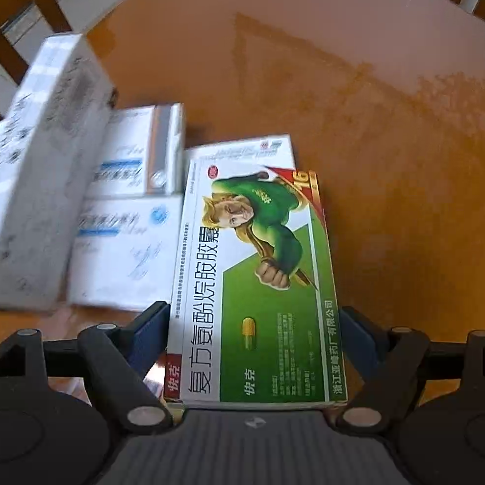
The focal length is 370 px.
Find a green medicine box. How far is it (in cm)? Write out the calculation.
Pixel: (263, 282)
Edges: (176, 283), (333, 284)
Size in the image = √((333 − 176)² + (284 − 283)²) = 157 px
Real size ≈ 6.3 cm
Distance from the camera = focal length × real size ÷ size in the image = 370 × 6.3 ÷ 157 = 14.8 cm
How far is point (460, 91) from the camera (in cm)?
26.9
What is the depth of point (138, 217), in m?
0.20
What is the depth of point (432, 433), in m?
0.05
